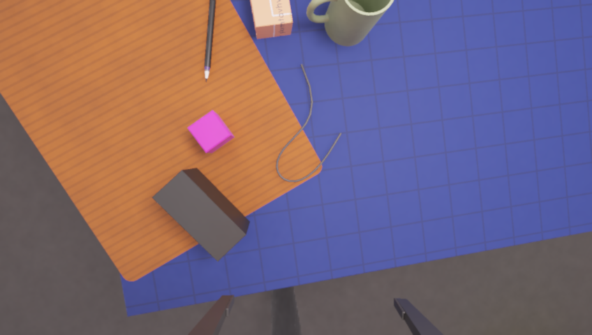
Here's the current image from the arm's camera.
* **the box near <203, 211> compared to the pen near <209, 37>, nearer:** The box.
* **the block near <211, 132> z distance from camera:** 37.2cm.
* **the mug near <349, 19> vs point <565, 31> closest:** The mug near <349, 19>.
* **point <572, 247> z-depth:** 124.2cm.
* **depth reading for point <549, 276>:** 123.7cm.
